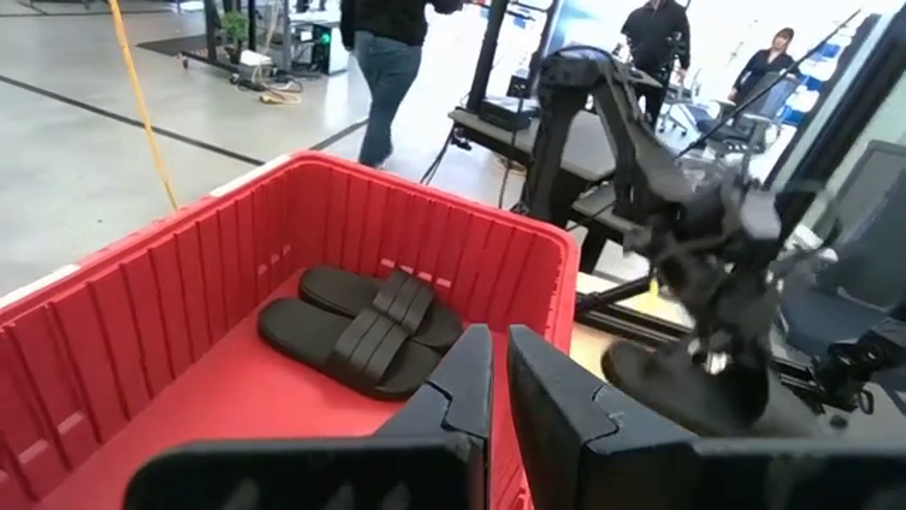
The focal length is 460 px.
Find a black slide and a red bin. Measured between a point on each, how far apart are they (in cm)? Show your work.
Black slide: at (360, 349), depth ~ 58.7 cm
Red bin: at (143, 373), depth ~ 47.6 cm
Gap across the image ~ 20.4 cm
Depth gap = 58.7 - 47.6 = 11.1 cm
Total distance = sqrt(gap across the image**2 + depth gap**2) = sqrt(20.4**2 + 11.1**2) = 23.2 cm
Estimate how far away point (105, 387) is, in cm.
42.9
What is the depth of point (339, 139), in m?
3.646
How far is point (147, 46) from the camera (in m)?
4.460
